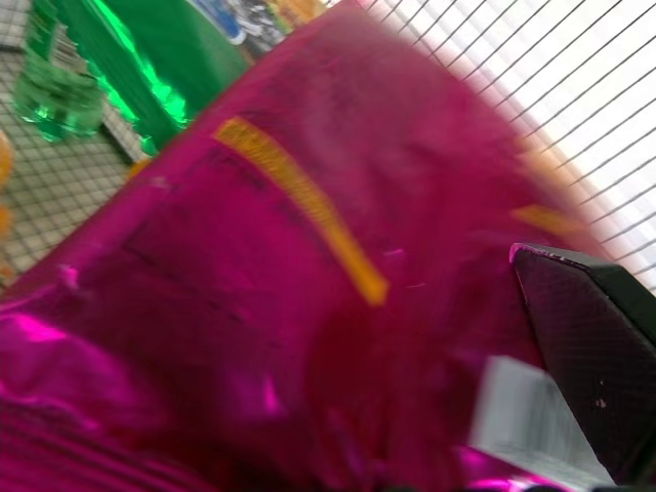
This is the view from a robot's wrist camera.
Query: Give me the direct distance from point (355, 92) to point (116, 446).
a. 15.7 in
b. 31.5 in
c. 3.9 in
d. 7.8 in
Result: c
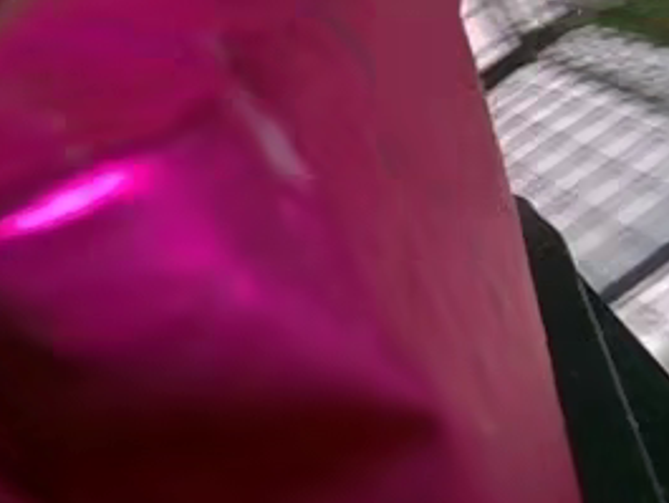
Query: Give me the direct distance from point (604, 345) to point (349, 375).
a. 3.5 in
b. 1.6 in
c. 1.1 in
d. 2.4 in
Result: c
